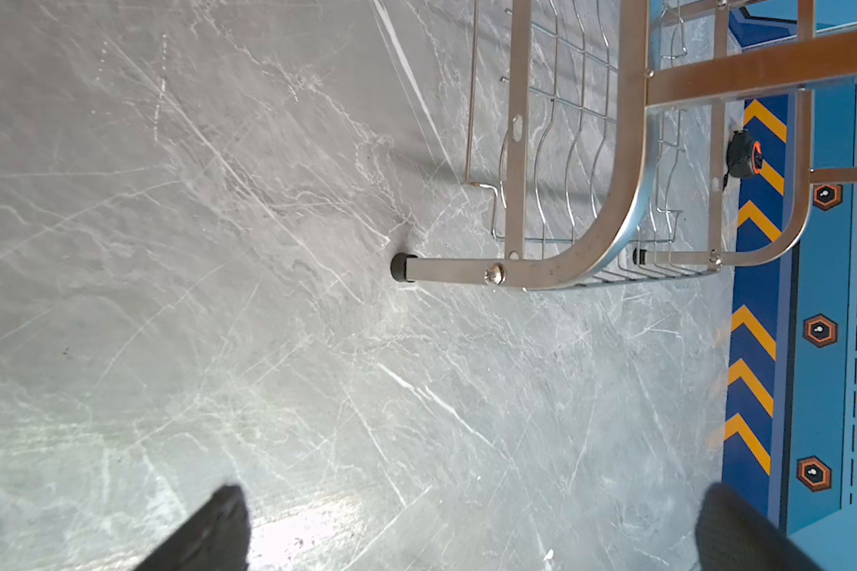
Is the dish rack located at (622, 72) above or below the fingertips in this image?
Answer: above
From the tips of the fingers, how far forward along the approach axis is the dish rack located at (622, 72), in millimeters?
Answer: 127 millimeters
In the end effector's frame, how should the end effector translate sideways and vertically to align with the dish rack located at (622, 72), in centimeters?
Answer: 5.7 centimeters to the right, 5.7 centimeters up
